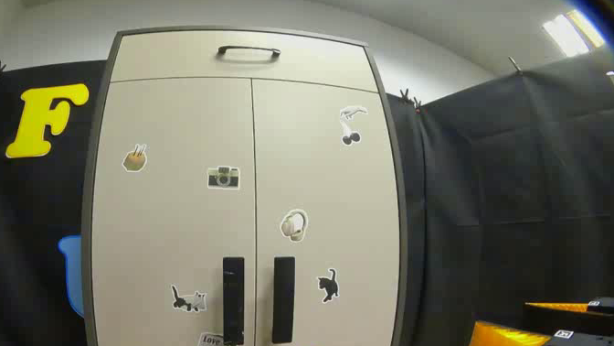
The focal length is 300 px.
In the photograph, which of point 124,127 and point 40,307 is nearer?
point 124,127

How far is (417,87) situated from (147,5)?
4.599 feet

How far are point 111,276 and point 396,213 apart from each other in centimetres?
48.4

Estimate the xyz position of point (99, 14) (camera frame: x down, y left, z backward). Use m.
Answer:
(-0.914, 0.843, -0.921)

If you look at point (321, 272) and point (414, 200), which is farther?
point (414, 200)

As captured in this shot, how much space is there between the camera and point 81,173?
2.359ft

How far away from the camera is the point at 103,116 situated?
39.8 centimetres

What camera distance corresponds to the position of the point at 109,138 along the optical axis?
15.39 inches

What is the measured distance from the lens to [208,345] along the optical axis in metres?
0.351

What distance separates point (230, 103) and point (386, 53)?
52.12 inches

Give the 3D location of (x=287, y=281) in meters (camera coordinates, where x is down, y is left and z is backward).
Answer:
(0.170, 0.022, -0.382)

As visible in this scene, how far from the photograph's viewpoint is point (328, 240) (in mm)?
456

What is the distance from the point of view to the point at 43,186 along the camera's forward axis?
2.102ft

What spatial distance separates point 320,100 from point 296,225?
0.263m

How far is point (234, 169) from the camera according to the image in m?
0.442

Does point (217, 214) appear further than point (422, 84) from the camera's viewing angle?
No

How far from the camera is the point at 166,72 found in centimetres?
46.4

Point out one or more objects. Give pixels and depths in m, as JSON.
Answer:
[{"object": "black handle", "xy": [234, 303], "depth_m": 0.348}, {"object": "beige double-door shoe cabinet", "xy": [241, 254], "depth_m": 0.407}]
